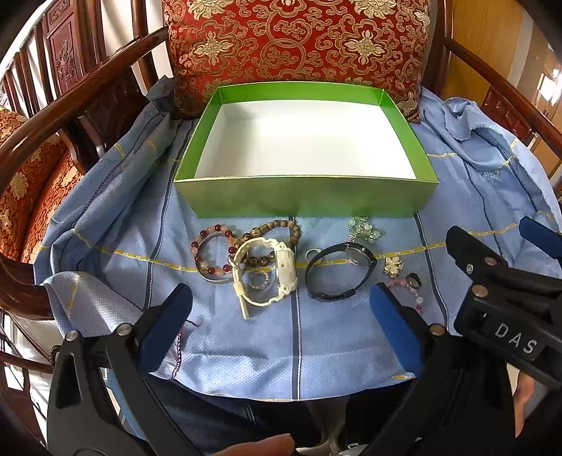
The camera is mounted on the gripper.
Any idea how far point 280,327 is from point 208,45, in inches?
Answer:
14.8 in
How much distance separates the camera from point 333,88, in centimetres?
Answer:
28.4 cm
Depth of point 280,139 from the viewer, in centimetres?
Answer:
31.3 cm
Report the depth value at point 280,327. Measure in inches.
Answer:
7.3 in
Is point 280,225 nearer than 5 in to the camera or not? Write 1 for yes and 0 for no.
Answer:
0
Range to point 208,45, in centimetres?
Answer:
22.5 cm
